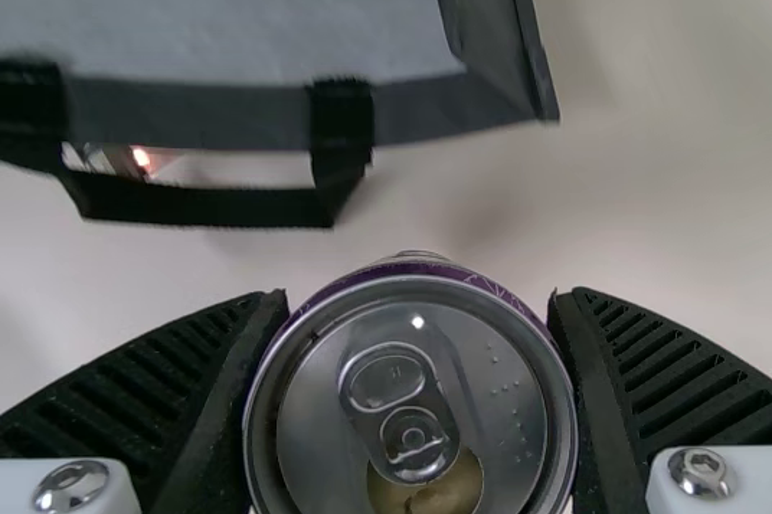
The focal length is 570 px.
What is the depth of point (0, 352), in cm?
31.5
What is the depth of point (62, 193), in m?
0.33
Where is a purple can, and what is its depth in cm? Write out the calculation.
Pixel: (411, 416)
Edge pixels: (254, 506), (562, 364)
Size in the image = sqrt((562 - 254)^2 + (506 - 364)^2) = 339 px
True size: about 5.5 cm
Depth = focal length * true size / size in the image = 570 * 5.5 / 339 = 9.2 cm
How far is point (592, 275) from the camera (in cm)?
32.7
